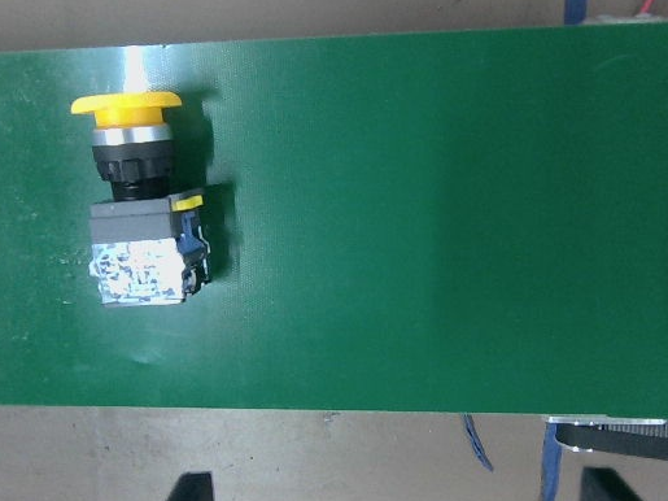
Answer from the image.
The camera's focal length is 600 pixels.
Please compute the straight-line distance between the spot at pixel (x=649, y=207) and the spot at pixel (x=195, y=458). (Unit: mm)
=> 263 millimeters or so.
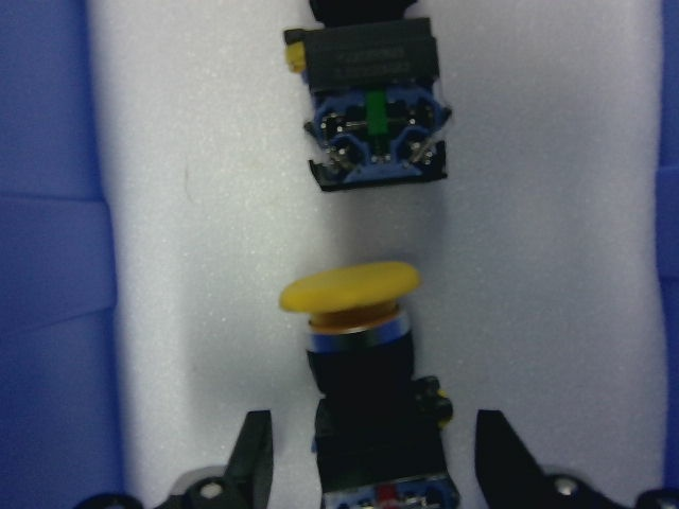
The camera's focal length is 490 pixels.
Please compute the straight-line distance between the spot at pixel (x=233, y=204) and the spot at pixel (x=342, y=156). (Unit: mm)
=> 46 millimeters or so.
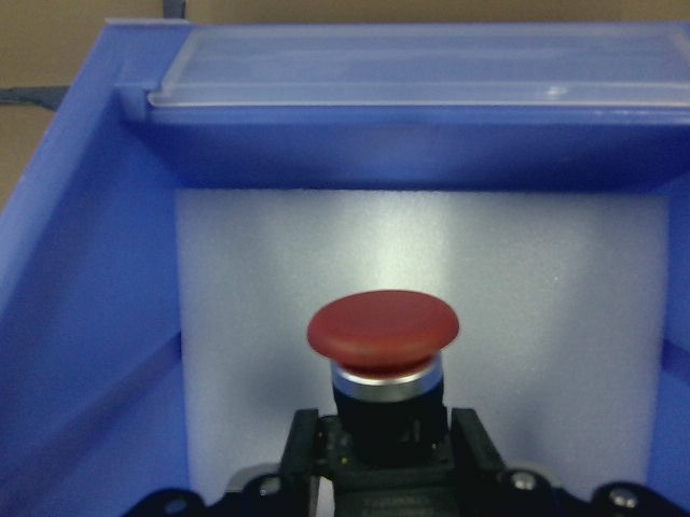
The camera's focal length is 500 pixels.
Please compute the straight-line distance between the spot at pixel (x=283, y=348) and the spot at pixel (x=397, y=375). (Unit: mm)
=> 75 millimeters or so.
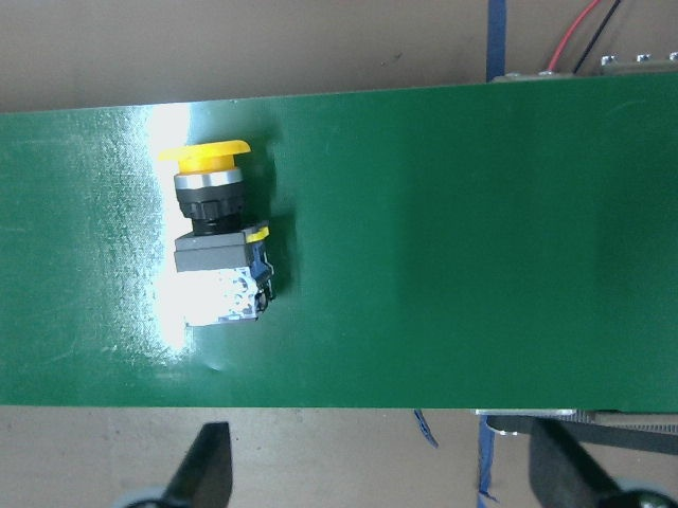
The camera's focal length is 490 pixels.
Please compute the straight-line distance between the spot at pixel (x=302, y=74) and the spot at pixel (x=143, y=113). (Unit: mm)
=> 99 millimeters or so.
